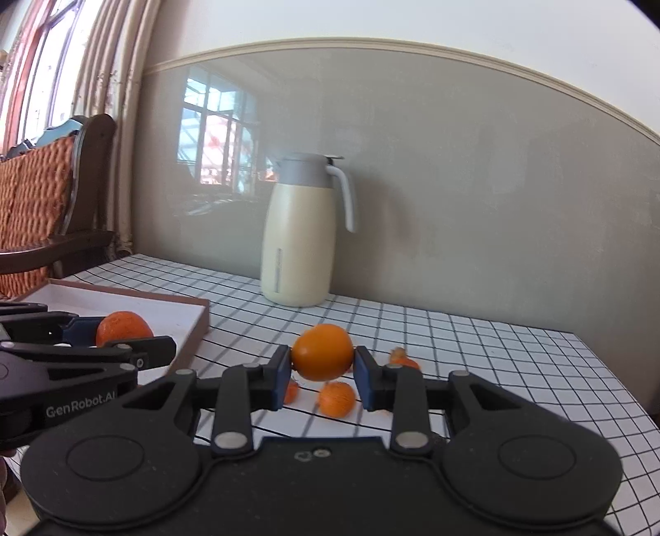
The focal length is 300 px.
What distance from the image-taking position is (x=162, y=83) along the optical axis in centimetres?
66.8

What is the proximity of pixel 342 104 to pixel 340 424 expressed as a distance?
0.604m

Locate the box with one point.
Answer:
[124,305]

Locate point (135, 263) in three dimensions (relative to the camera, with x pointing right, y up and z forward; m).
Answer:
(-0.483, 0.045, 0.695)

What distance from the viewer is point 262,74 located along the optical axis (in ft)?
1.985

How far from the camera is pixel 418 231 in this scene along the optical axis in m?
0.618

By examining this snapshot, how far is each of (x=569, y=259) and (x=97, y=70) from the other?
1.431 meters

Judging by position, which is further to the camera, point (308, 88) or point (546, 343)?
point (308, 88)

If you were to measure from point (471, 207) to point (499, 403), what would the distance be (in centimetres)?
59.9

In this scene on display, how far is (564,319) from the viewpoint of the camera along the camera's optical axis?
569 millimetres

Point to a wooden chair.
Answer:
(50, 215)

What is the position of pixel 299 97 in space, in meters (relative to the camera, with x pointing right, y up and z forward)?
(-0.051, 0.410, 0.603)

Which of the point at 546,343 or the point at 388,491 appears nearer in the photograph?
the point at 388,491

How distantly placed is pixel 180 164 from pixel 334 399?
714 millimetres

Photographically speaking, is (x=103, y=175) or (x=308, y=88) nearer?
(x=308, y=88)

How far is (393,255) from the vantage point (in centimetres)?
64.3

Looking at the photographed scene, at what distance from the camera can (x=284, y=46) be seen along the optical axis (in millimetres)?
573

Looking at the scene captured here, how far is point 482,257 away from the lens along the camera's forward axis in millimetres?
596

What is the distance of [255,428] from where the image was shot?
27.4cm
